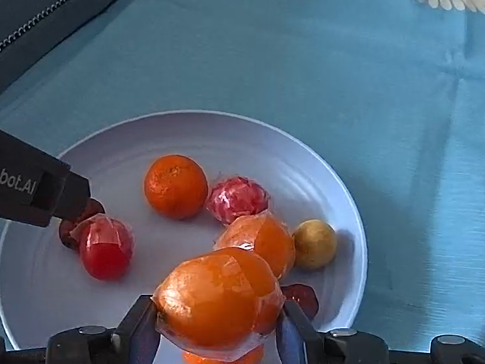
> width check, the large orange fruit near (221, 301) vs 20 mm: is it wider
Yes.
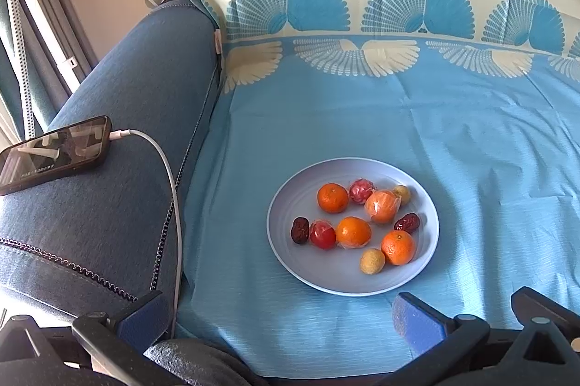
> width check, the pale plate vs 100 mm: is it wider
Yes.
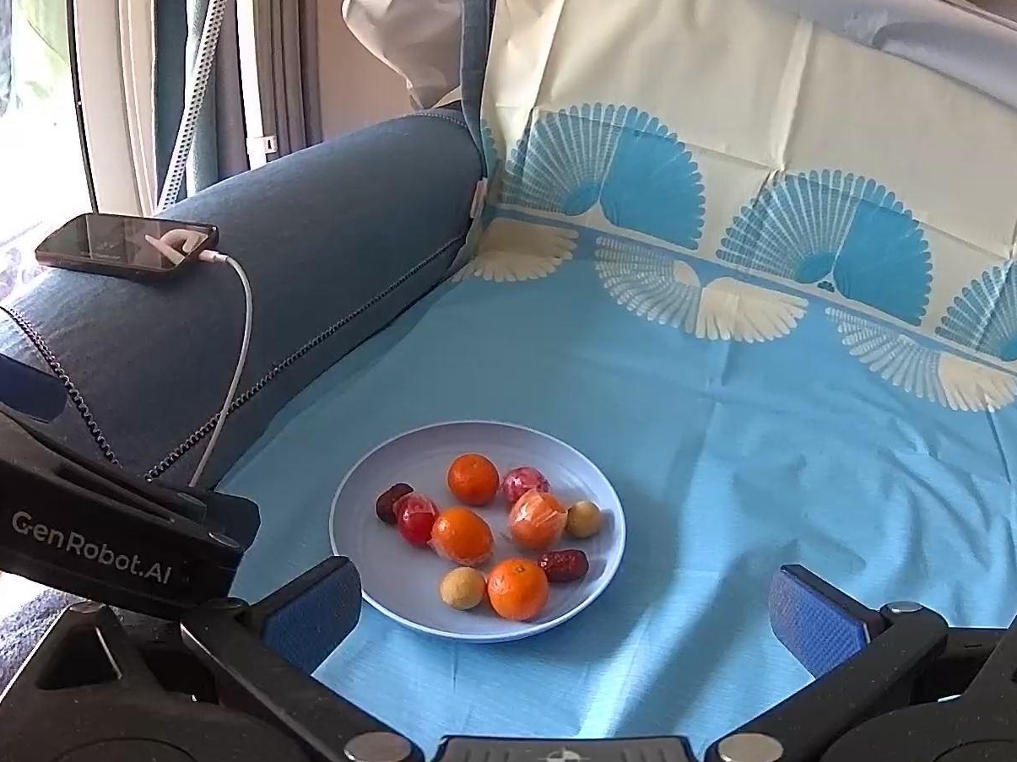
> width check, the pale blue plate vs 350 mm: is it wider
No.
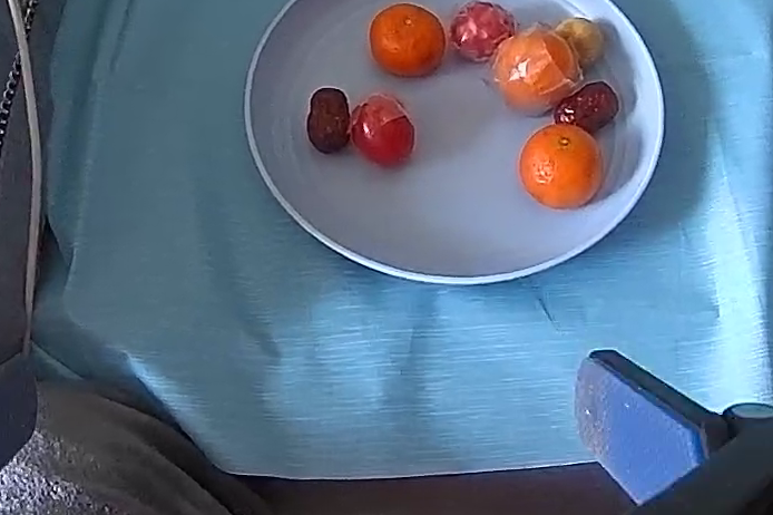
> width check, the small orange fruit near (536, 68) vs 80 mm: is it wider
No.
